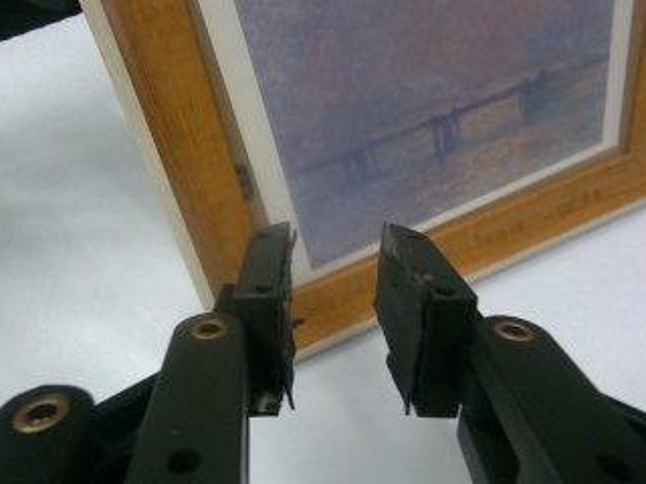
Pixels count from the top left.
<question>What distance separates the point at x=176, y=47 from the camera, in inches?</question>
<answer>5.2 in.</answer>
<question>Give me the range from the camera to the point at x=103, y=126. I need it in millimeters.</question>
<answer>320 mm.</answer>
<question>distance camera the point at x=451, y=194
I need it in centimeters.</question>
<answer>20.6 cm.</answer>
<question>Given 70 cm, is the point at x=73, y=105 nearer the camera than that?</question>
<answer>Yes.</answer>
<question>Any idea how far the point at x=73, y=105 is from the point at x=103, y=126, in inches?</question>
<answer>1.8 in.</answer>
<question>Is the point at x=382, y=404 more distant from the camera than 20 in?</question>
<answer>No.</answer>
